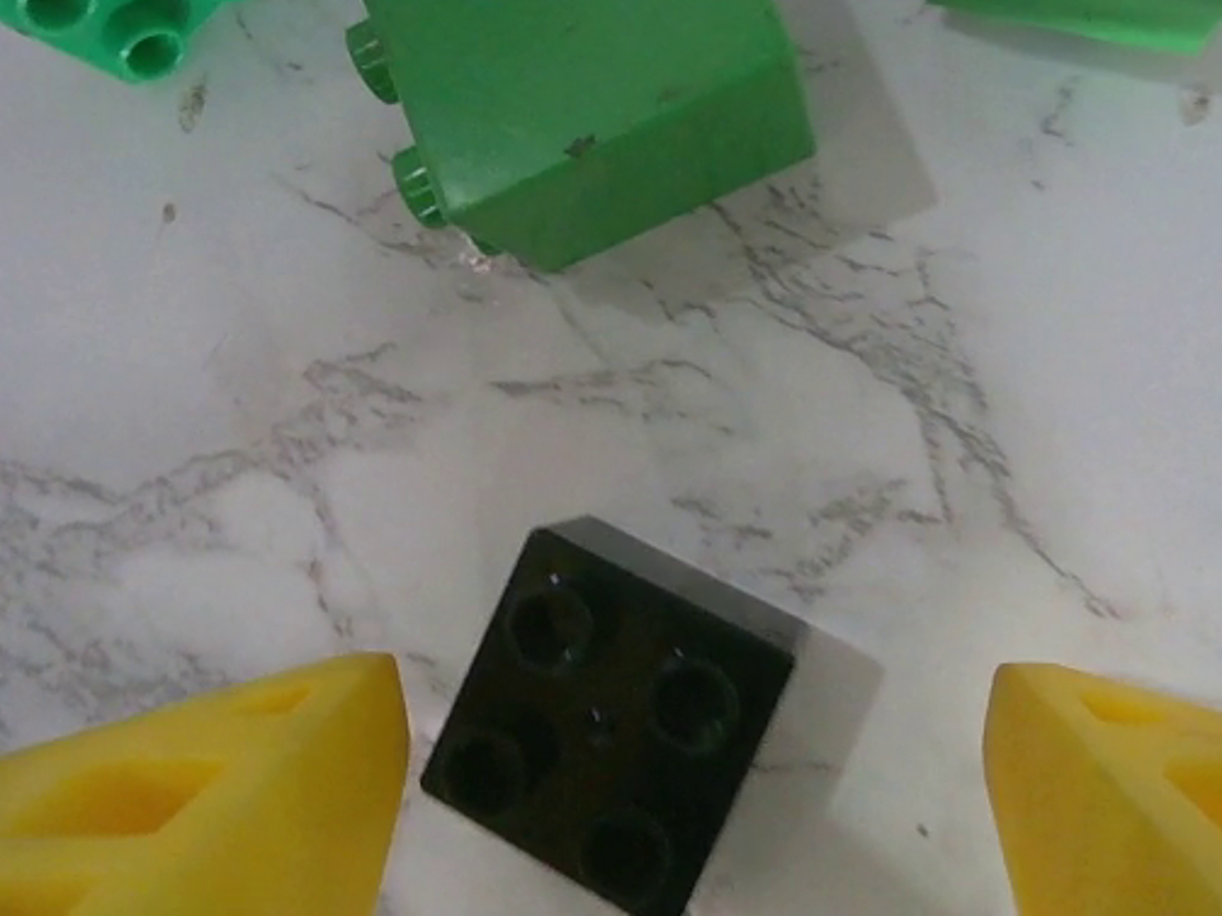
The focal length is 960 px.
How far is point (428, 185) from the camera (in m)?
0.102
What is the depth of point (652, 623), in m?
0.099
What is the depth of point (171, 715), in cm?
7.7
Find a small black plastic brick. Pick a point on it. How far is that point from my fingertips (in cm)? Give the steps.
Where the fingertips would meet: pixel (698, 709), depth ~ 9.3 cm
Small black plastic brick: pixel (625, 679), depth ~ 9.9 cm
Ahead = object depth - fingertip depth = 9.9 - 9.3 = 0.6 cm
Right of the fingertips ~ -0.7 cm
Down from the fingertips ~ -0.1 cm
Straight-line distance = sqrt(ahead**2 + right**2 + down**2) = sqrt(0.6**2 + (-0.7)**2 + (-0.1)**2) = 0.9 cm
